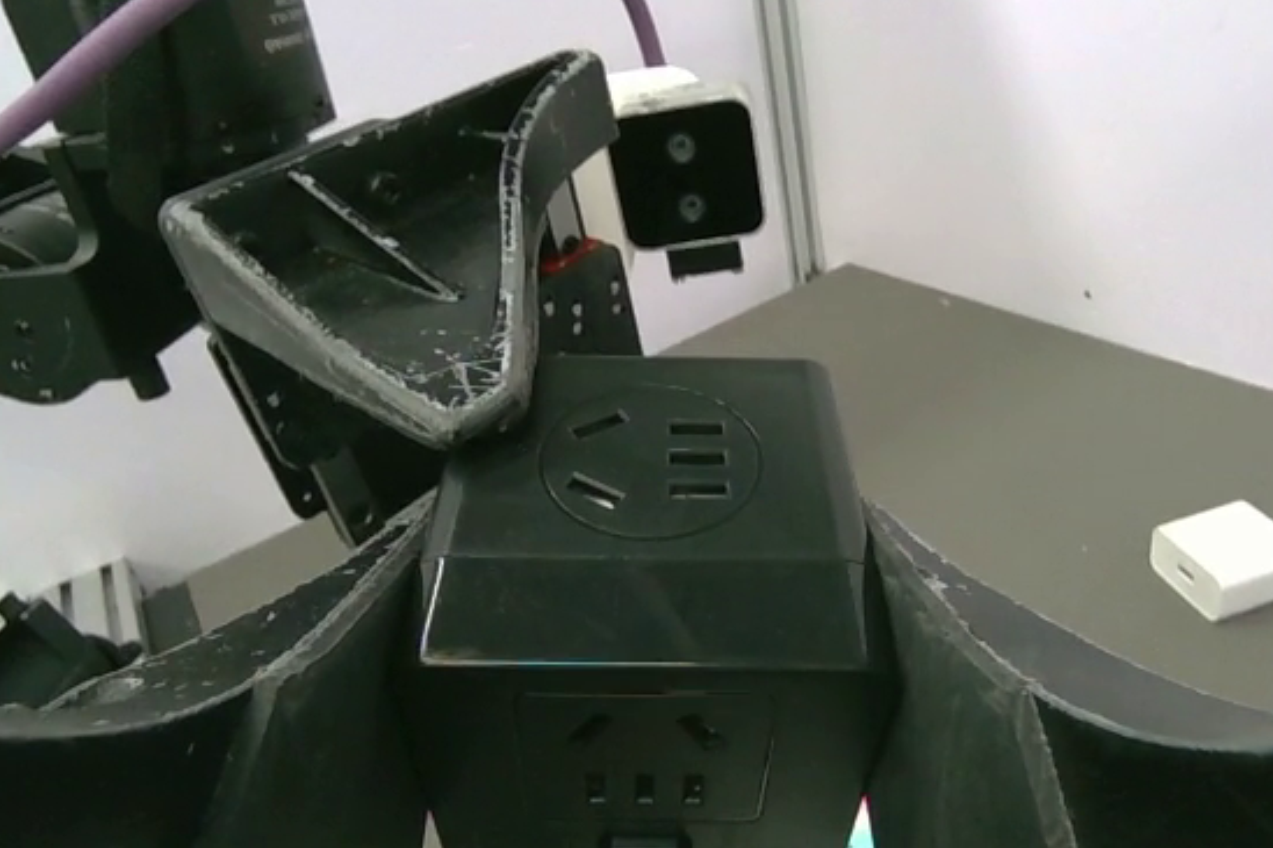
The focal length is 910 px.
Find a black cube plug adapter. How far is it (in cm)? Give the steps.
Location: (653, 672)
Opposite edges: (421, 622), (886, 622)
Apparent size = 886 - 421 = 465 px
Actual size ≈ 5.5 cm
Distance = focal length * actual size / apparent size = 910 * 5.5 / 465 = 10.8 cm
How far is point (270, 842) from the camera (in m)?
0.076
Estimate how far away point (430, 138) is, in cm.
18.5
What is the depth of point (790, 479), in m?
0.123
